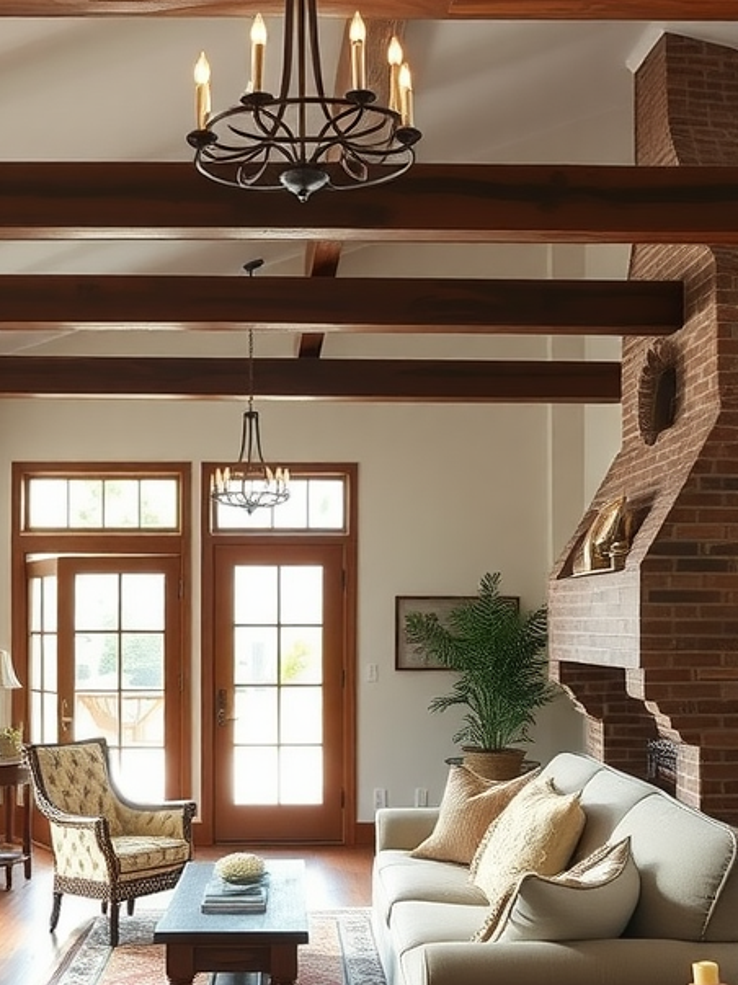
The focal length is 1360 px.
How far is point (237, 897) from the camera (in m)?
5.223
